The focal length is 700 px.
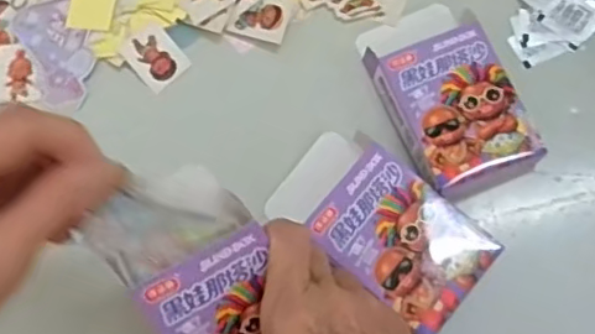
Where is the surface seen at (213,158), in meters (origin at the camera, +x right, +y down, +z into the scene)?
(-0.054, -0.006, 0.452)

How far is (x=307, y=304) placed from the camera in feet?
1.003

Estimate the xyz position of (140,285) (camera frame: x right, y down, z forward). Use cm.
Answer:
(-7.0, 5.3, 32.3)

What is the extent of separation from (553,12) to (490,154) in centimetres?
11.3

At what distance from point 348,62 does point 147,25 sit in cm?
13.2

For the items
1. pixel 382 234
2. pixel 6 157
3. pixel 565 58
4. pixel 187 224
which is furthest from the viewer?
pixel 565 58

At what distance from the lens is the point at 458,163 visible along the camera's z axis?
388mm

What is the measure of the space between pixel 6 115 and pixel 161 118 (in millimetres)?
183

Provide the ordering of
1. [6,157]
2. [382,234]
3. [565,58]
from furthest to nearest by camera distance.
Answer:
[565,58], [382,234], [6,157]

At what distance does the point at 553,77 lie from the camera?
42.3cm

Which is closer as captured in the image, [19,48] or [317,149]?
[317,149]

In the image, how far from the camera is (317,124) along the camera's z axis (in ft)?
1.469

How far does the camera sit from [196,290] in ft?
1.072

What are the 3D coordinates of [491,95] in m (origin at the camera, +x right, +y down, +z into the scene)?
(0.112, -0.041, 0.399)

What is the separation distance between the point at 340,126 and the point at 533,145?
11.9 centimetres

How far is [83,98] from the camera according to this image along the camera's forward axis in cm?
45.1

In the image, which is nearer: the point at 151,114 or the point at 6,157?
the point at 6,157

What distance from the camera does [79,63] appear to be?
1.492 feet

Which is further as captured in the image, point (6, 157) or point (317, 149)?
point (317, 149)

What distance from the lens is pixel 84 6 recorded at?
18.15 inches

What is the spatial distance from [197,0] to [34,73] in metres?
0.116

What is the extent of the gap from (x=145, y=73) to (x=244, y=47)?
6.6 cm

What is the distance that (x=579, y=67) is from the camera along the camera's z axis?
1.382 ft
